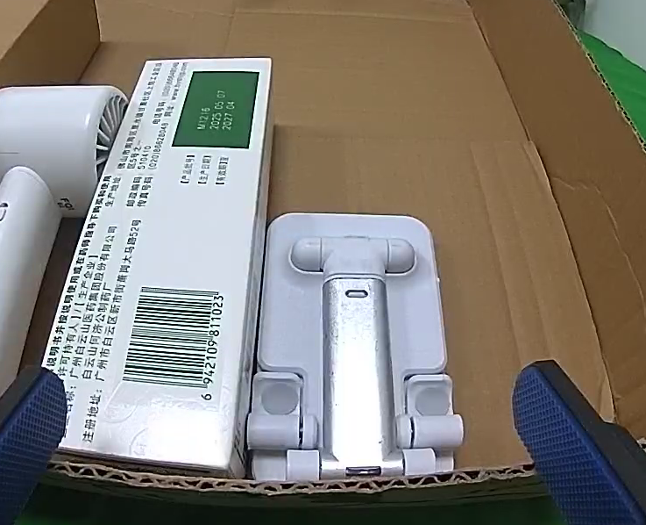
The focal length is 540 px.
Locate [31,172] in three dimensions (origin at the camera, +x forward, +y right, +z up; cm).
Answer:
(18.7, -11.2, 3.3)

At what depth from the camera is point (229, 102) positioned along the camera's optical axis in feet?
0.70

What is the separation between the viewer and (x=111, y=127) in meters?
0.20

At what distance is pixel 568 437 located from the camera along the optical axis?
88 mm

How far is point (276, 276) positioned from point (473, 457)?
95 mm

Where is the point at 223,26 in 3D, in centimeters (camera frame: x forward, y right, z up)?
(31.4, -6.1, 14.6)

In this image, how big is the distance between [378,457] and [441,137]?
0.17 m

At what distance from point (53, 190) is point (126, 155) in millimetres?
33

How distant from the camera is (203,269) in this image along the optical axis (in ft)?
0.55

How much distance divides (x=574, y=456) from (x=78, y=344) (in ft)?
0.44

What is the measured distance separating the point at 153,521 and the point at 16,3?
0.25m

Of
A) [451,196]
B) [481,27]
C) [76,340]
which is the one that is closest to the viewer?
[76,340]

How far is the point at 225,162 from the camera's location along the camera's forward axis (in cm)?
19.4

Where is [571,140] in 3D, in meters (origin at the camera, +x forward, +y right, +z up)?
(0.226, 0.114, 0.053)

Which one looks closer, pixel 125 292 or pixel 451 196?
pixel 125 292

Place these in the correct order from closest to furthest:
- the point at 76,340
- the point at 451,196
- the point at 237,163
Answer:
the point at 76,340
the point at 237,163
the point at 451,196

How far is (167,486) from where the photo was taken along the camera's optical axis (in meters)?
0.12

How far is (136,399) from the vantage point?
14.2cm

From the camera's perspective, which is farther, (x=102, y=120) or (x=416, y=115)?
(x=416, y=115)

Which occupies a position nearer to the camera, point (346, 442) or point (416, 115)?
point (346, 442)

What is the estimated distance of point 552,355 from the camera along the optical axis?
0.648 ft

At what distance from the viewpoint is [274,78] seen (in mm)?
286

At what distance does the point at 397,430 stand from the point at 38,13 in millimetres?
246
